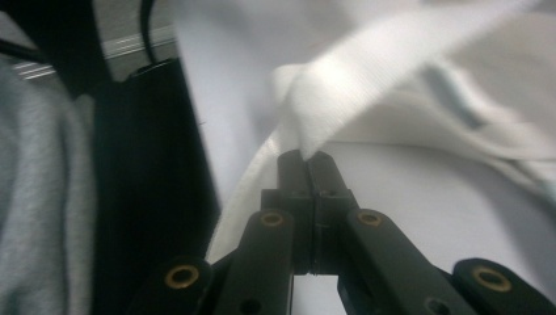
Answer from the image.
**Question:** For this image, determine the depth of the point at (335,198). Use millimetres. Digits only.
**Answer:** 78

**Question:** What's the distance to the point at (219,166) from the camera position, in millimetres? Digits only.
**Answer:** 152

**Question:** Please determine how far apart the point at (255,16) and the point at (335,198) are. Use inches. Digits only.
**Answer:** 6.7

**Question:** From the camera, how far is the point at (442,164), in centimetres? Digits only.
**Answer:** 14.6

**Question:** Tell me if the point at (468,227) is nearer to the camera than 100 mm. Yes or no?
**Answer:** no

